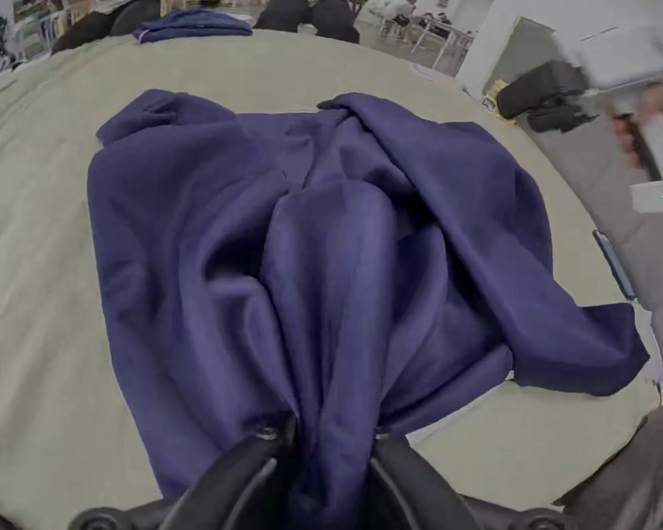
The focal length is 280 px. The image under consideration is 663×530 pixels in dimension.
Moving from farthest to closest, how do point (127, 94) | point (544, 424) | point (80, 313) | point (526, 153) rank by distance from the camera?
point (526, 153) > point (127, 94) > point (544, 424) > point (80, 313)

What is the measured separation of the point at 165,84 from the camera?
32.5cm

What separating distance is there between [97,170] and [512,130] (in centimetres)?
88.2

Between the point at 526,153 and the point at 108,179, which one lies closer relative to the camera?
the point at 108,179

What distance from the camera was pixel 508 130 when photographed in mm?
620

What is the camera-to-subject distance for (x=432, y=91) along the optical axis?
0.593 metres

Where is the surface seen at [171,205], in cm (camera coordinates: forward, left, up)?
(16.8, 10.5, 4.2)

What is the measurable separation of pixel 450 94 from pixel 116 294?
813 millimetres

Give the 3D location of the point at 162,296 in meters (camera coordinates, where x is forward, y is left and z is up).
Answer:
(0.145, 0.098, -0.016)

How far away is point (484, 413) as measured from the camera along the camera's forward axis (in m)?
0.158

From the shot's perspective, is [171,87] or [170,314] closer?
[170,314]

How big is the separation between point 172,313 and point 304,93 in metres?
0.362

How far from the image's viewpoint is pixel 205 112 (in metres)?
0.238

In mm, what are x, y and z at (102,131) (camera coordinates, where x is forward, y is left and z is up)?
(220, 239, 152)

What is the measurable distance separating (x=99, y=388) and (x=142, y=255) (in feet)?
0.274

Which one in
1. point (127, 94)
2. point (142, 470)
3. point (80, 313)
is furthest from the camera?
point (127, 94)

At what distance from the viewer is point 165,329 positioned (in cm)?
13.6

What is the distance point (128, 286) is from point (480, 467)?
0.810ft

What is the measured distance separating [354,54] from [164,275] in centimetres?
77.0

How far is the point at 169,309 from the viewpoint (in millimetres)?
143

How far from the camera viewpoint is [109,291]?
0.135 m

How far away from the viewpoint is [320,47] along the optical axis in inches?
24.21

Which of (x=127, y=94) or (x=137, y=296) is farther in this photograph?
(x=127, y=94)
